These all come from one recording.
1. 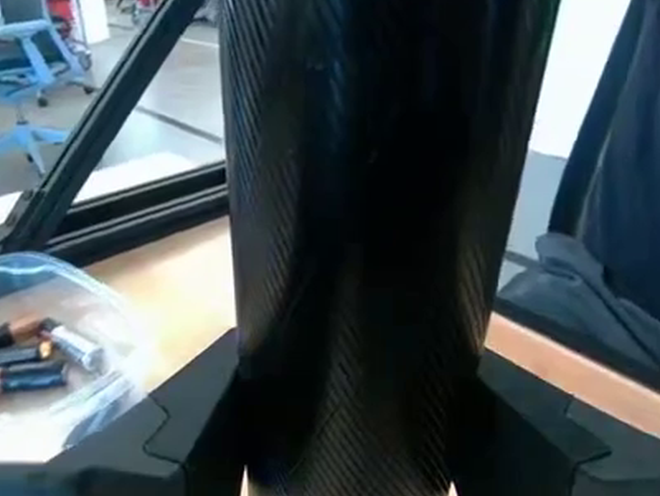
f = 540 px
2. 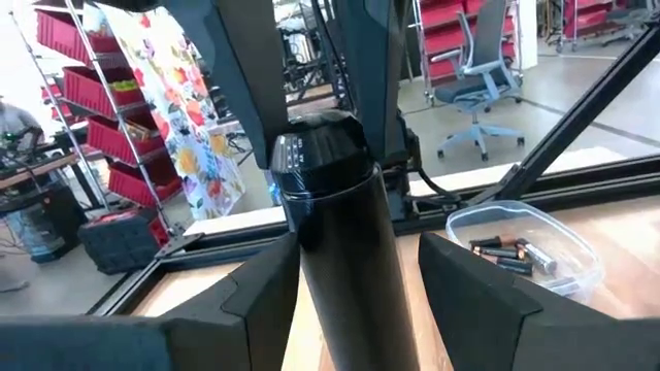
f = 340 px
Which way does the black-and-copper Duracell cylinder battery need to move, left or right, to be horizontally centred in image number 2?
left
